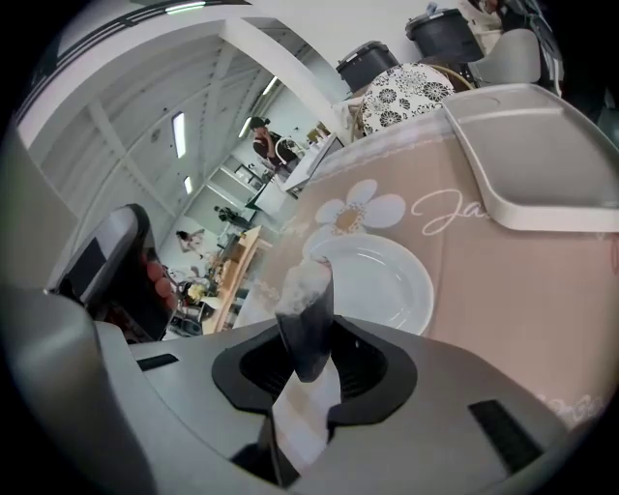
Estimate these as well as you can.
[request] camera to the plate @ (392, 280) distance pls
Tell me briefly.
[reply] Depth: 12.3 cm.
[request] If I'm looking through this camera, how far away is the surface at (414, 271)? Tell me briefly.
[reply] Somewhere near 10.6 cm.
